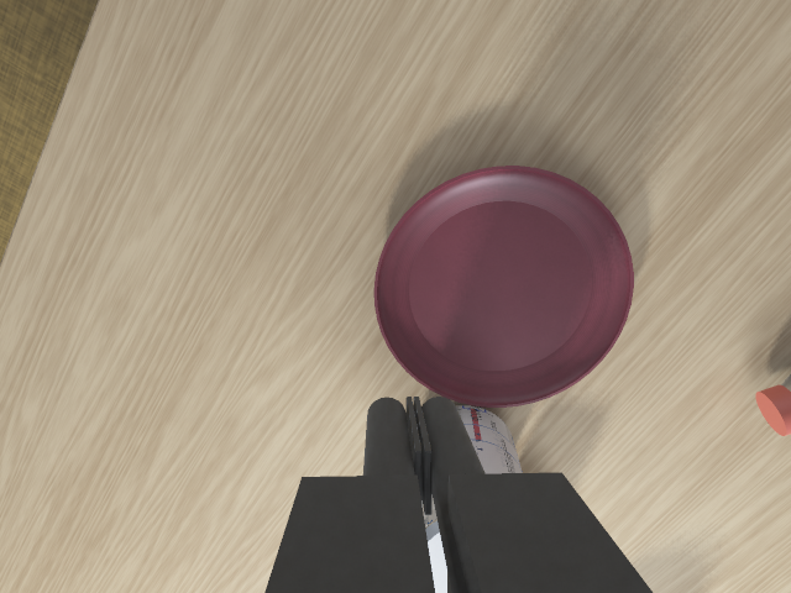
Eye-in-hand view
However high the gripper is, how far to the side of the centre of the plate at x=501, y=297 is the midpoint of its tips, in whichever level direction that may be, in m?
Roughly 0.057m
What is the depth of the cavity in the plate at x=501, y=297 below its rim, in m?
Roughly 0.011m
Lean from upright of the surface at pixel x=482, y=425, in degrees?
Roughly 0 degrees
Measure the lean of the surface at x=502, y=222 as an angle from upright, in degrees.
Roughly 90 degrees
